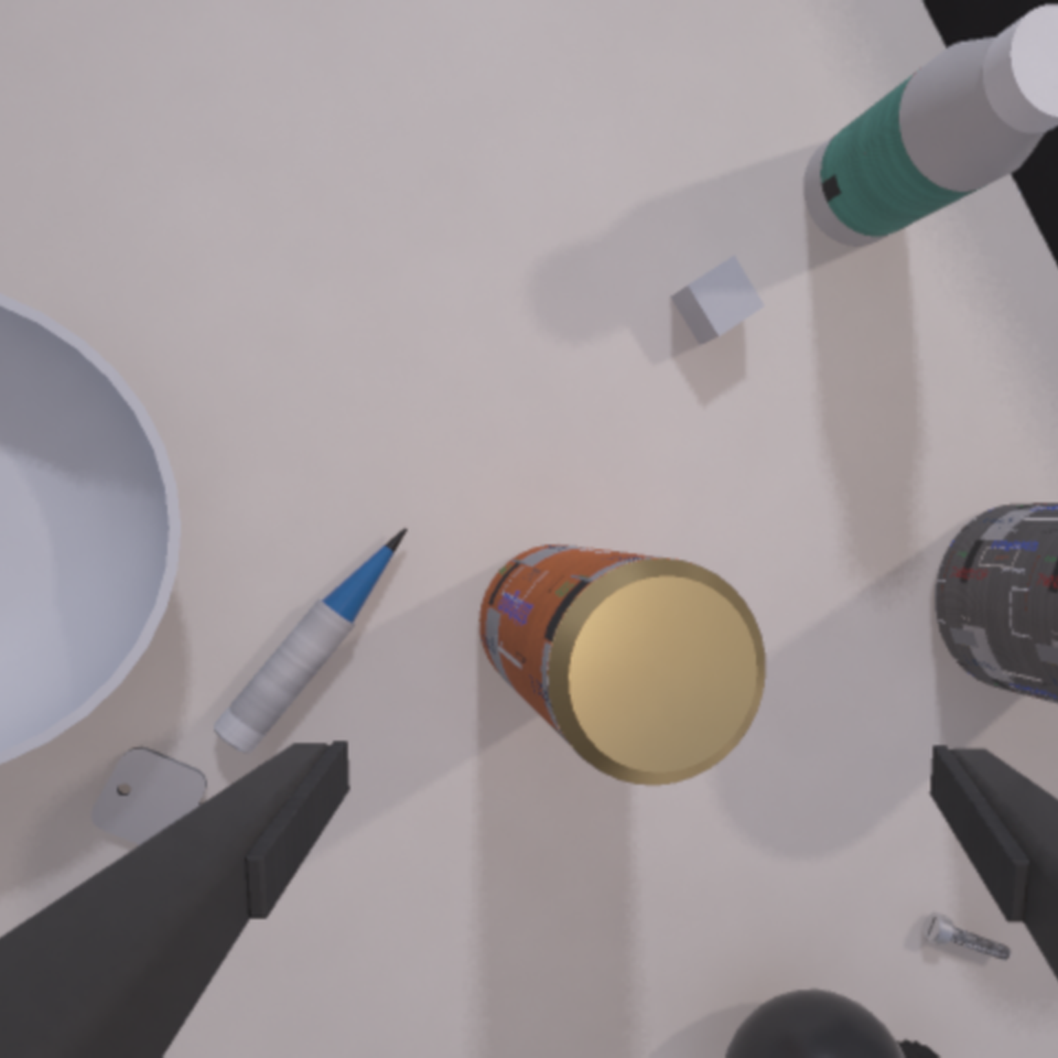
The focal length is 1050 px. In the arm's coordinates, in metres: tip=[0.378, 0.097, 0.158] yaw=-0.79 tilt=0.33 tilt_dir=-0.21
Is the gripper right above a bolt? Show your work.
Bolt: at (946, 933)
Going straight down, the gripper lands at: (473, 625)
Error right in the image ≈ 0.179 m
Error up in the image ≈ -0.120 m
Image right, in the arm's axes = (cos(yaw), sin(yaw)) = (cos(-0.79), sin(-0.79)) = (0.704, -0.710)
Image up, in the arm's axes = (-sin(yaw), cos(yaw)) = (0.710, 0.704)
Move = error right × image right + error up × image up = 0.179 × (0.704, -0.710) + (-0.120) × (0.710, 0.704) = (0.041, -0.212) m
New position = tip + move = (0.378, 0.097) + (0.041, -0.212) = (0.419, -0.115) m
Length of the move = √(0.041² + (-0.212)²) = 0.216 m
Lined up (within 0.02 m)? 0.216 ≥ 0.02, so no
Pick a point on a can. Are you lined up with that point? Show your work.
Can: at (627, 657)
Going straight down, the gripper lands at: (473, 625)
Error right in the image ≈ 0.018 m
Error up in the image ≈ 0.006 m, after correcting for the viewing angle (in raw pixels, the point is below the landing spot)
Image right, in the arm's axes = (cos(yaw), sin(yaw)) = (cos(-0.79), sin(-0.79)) = (0.704, -0.710)
Image up, in the arm's axes = (-sin(yaw), cos(yaw)) = (0.710, 0.704)
Move = error right × image right + error up × image up = 0.018 × (0.704, -0.710) + 0.006 × (0.710, 0.704) = (0.017, -0.009) m
New position = tip + move = (0.378, 0.097) + (0.017, -0.009) = (0.395, 0.088) m
Length of the move = √(0.017² + (-0.009)²) = 0.019 m
Lined up (within 0.02 m)? 0.019 < 0.02, so yes
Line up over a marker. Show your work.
Marker: at (300, 655)
Going straight down, the gripper lands at: (473, 625)
Error right in the image ≈ -0.055 m
Error up in the image ≈ -0.007 m
Image right, in the arm's axes = (cos(yaw), sin(yaw)) = (cos(-0.79), sin(-0.79)) = (0.704, -0.710)
Image up, in the arm's axes = (-sin(yaw), cos(yaw)) = (0.710, 0.704)
Move = error right × image right + error up × image up = -0.055 × (0.704, -0.710) + (-0.007) × (0.710, 0.704) = (-0.044, 0.034) m
New position = tip + move = (0.378, 0.097) + (-0.044, 0.034) = (0.334, 0.131) m
Length of the move = √((-0.044)² + 0.034²) = 0.056 m
Lined up before moving (within 0.02 m)? 0.056 ≥ 0.02, so no
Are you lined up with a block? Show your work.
Block: at (717, 300)
Going straight down, the gripper lands at: (473, 625)
Error right in the image ≈ 0.079 m
Error up in the image ≈ 0.113 m
Image right, in the arm's axes = (cos(yaw), sin(yaw)) = (cos(-0.79), sin(-0.79)) = (0.704, -0.710)
Image up, in the arm's axes = (-sin(yaw), cos(yaw)) = (0.710, 0.704)
Move = error right × image right + error up × image up = 0.079 × (0.704, -0.710) + 0.113 × (0.710, 0.704) = (0.136, 0.023) m
New position = tip + move = (0.378, 0.097) + (0.136, 0.023) = (0.514, 0.120) m
Length of the move = √(0.136² + 0.023²) = 0.138 m
Lined up (within 0.02 m)? 0.138 ≥ 0.02, so no
